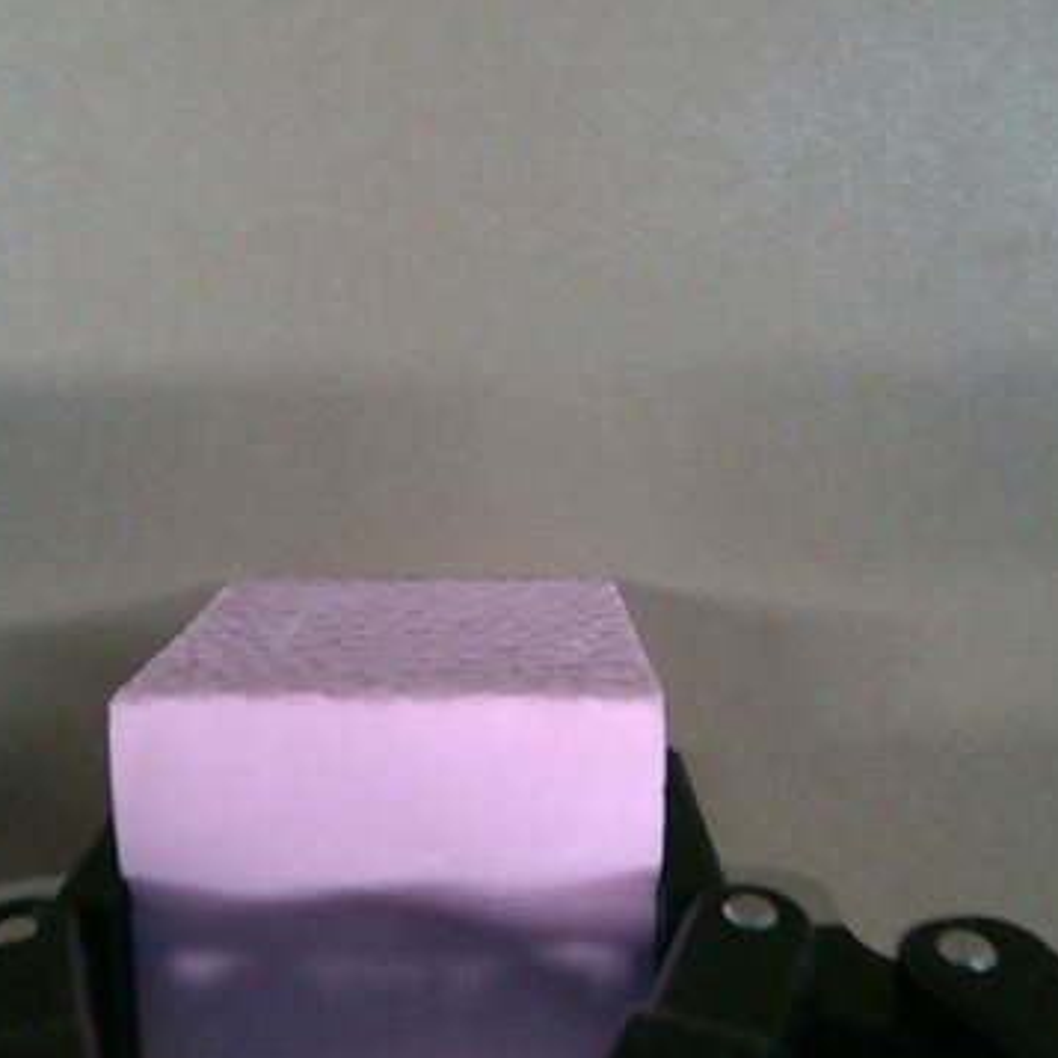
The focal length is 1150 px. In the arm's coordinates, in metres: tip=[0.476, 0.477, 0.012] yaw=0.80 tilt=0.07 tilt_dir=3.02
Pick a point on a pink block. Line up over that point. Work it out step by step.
Pink block: at (386, 786)
Spot straight below the gripper: (413, 796)
Gap right in the image ≈ 0.002 m
Gap up in the image ≈ 0.020 m
Image right, in the arm's axes = (cos(yaw), sin(yaw)) = (cos(0.80), sin(0.80)) = (0.697, 0.717)
Image up, in the arm's axes = (-sin(yaw), cos(yaw)) = (-0.717, 0.697)
Move = gap right × image right + gap up × image up = 0.002 × (0.697, 0.717) + 0.020 × (-0.717, 0.697) = (-0.013, 0.015) m
New position = tip + move = (0.476, 0.477) + (-0.013, 0.015) = (0.463, 0.492) m
Distance to move = √((-0.013)² + 0.015²) = 0.01985 m
Lined up to begin with (within 0.02 m)? 0.01985 < 0.02, so yes
